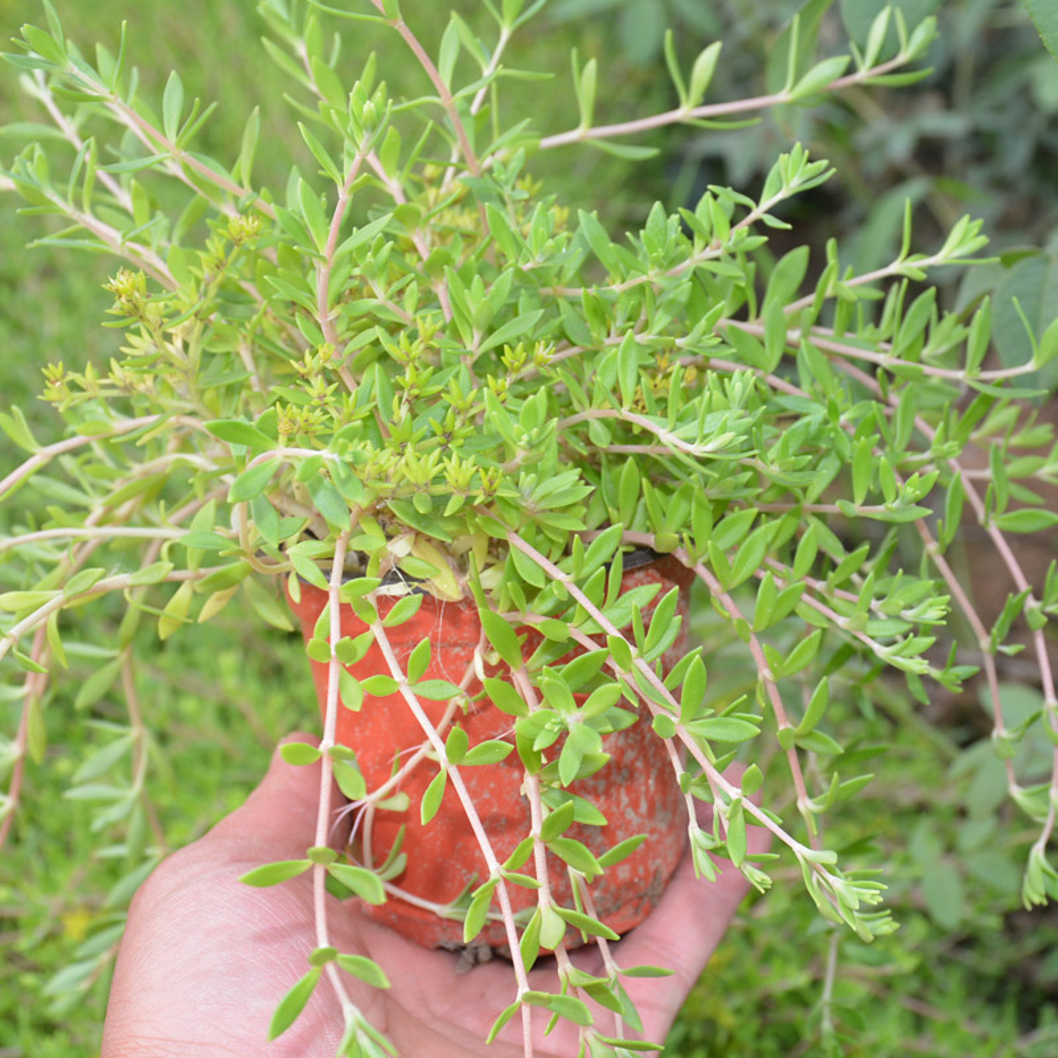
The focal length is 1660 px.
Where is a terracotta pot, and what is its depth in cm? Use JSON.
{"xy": [500, 782], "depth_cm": 45.5}
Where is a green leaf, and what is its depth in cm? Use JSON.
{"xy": [294, 1003], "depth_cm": 37.4}
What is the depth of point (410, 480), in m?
0.415
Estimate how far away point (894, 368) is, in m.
0.473
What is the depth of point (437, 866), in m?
0.477
